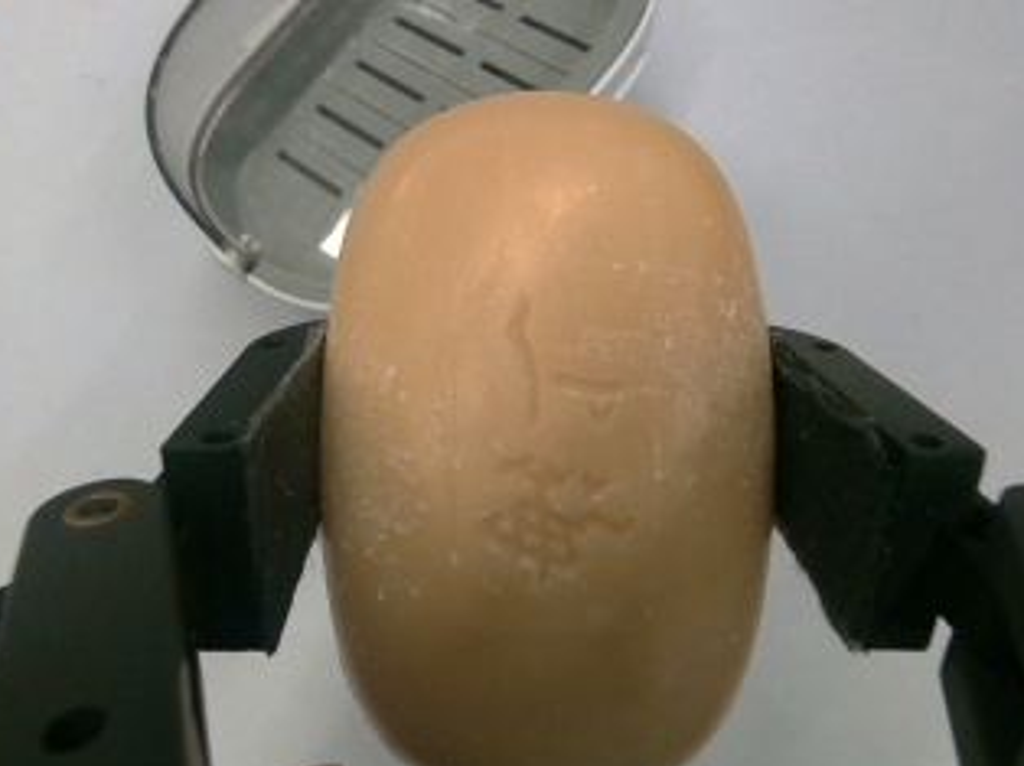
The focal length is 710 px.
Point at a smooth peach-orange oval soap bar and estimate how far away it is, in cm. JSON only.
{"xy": [549, 415], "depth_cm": 7.6}
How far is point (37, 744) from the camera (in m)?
0.046
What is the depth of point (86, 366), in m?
0.208
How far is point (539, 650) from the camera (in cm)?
7.6
